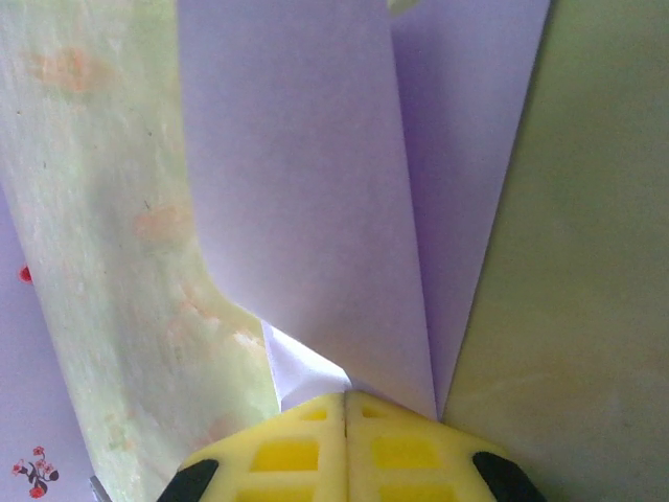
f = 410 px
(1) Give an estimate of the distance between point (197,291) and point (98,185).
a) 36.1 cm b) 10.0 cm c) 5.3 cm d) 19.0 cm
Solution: b
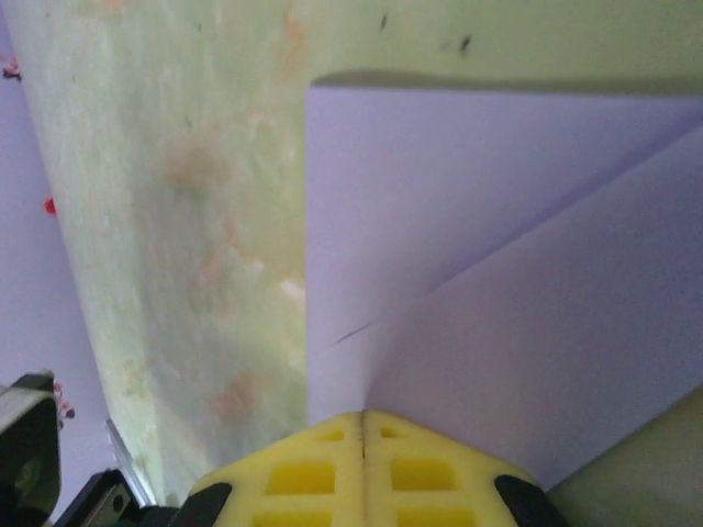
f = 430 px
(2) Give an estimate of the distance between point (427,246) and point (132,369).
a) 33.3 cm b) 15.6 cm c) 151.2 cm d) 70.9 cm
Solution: a
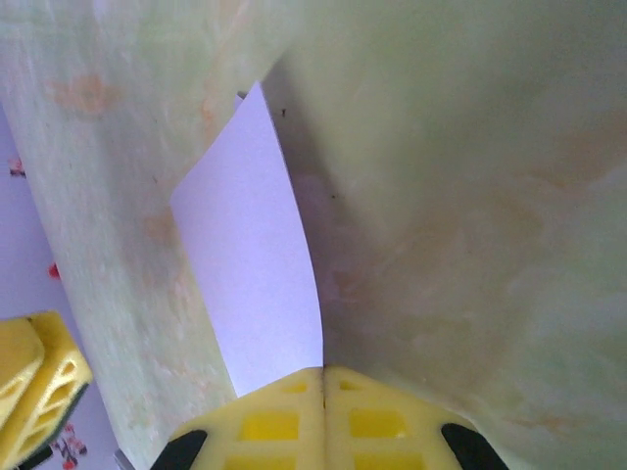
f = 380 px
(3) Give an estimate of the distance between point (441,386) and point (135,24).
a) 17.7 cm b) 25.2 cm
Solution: a
